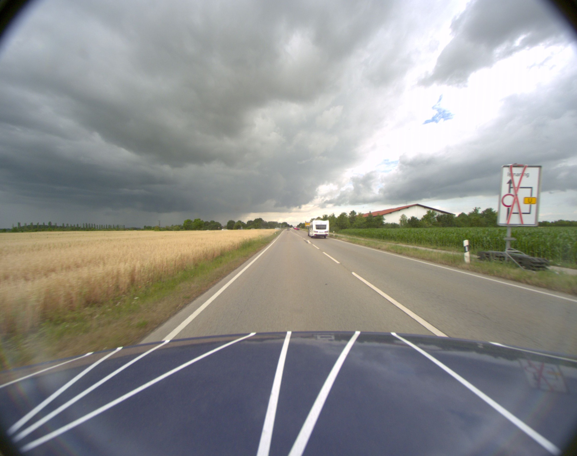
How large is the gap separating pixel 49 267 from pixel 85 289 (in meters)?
2.67

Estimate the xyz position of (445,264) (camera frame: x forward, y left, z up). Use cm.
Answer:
(835, -642, -140)

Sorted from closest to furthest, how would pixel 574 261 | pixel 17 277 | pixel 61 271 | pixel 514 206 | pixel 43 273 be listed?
pixel 17 277 → pixel 43 273 → pixel 61 271 → pixel 514 206 → pixel 574 261

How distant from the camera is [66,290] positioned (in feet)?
11.7

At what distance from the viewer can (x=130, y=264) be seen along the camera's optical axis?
6.05m

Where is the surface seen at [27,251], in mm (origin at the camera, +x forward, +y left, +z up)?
(7611, 9829, -798)

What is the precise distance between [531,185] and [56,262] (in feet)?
48.5

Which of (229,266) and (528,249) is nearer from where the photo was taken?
(229,266)

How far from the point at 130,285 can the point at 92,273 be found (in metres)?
1.32

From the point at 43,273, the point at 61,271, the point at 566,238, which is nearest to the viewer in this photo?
the point at 43,273

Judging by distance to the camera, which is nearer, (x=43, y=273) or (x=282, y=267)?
(x=43, y=273)

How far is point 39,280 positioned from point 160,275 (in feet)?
7.80

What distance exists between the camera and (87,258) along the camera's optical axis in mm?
6274

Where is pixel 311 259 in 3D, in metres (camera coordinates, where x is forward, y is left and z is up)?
(10.72, -1.14, -1.52)

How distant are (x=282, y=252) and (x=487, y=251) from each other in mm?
13960

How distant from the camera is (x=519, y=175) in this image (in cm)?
678

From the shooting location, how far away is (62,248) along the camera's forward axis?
889 centimetres

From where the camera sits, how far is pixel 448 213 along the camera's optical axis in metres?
72.4

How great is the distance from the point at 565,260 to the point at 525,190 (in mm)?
7850

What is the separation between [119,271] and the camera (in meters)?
5.19

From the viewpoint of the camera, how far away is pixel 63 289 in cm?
384

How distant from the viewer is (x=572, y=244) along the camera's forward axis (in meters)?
10.2

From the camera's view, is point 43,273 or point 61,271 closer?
point 43,273
